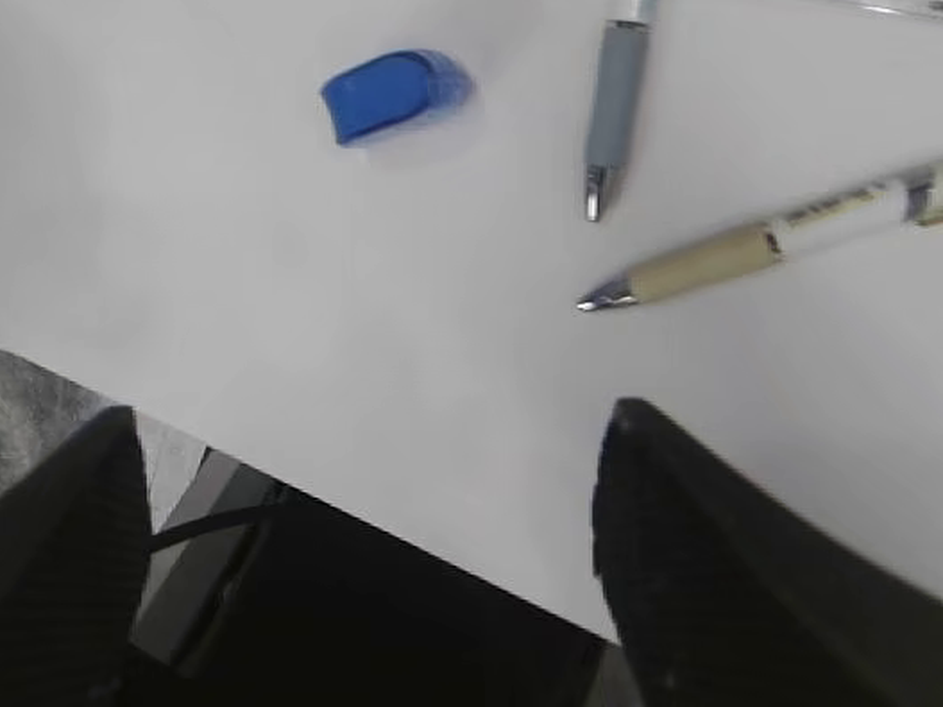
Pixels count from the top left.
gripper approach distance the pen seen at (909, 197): 11 cm
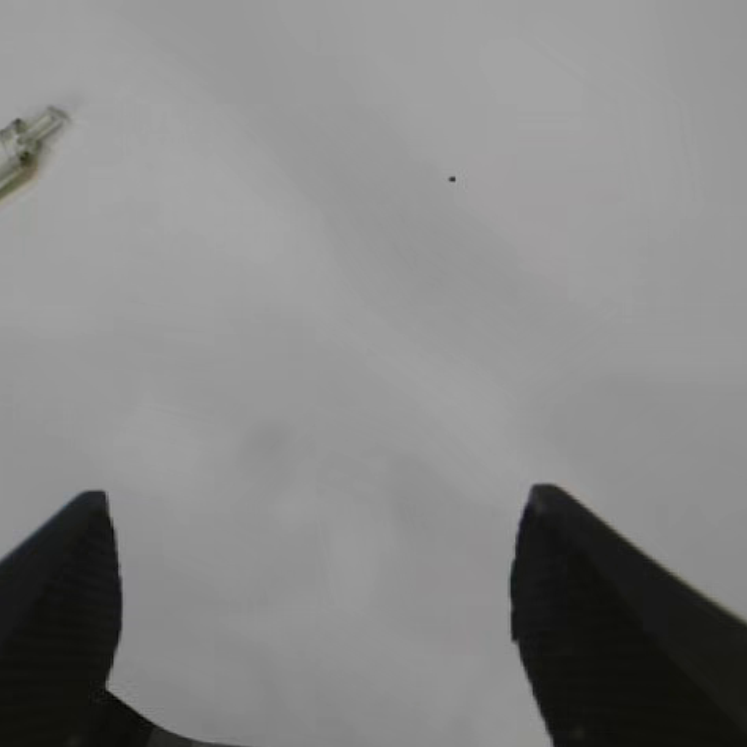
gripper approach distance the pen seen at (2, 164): 15 cm
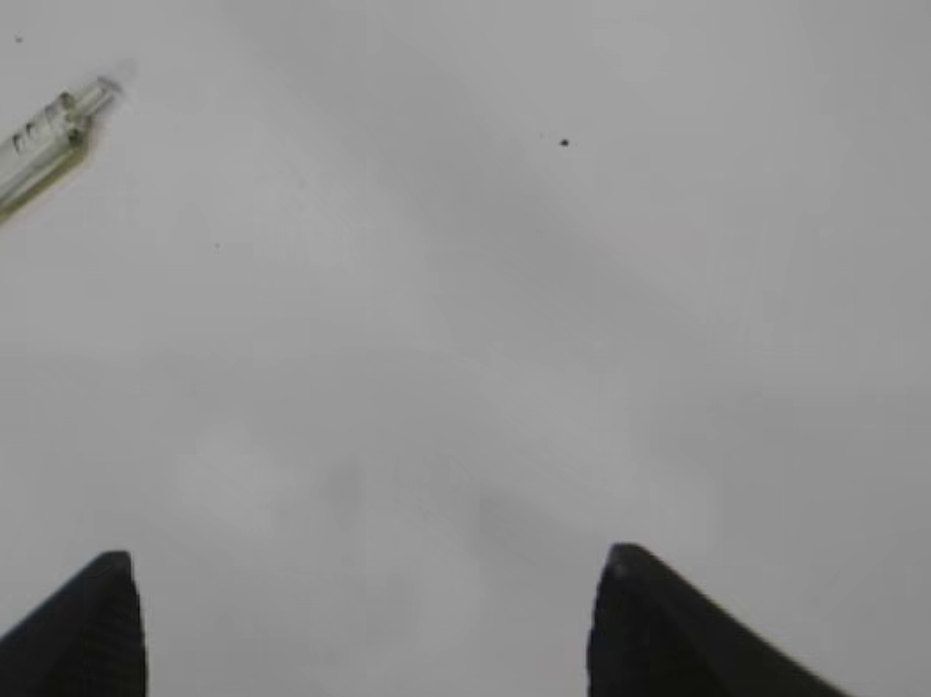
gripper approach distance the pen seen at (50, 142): 15 cm
